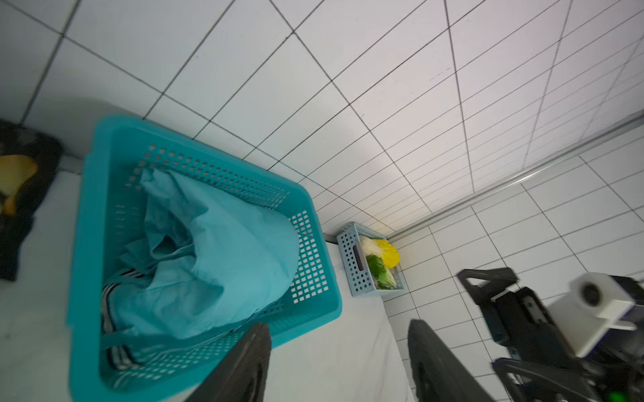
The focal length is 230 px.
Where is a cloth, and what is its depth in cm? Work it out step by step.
Position in the image: (220, 254)
Edges: (186, 338), (227, 193)
Size in the image = √((227 − 186)² + (338 − 193)²) = 151 px
Physical size ≈ 17.6 cm
Depth = focal length × physical size / size in the image = 230 × 17.6 / 151 = 26.8 cm
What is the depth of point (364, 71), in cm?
31.1
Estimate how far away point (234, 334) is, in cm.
9.0
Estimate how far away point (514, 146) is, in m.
0.61
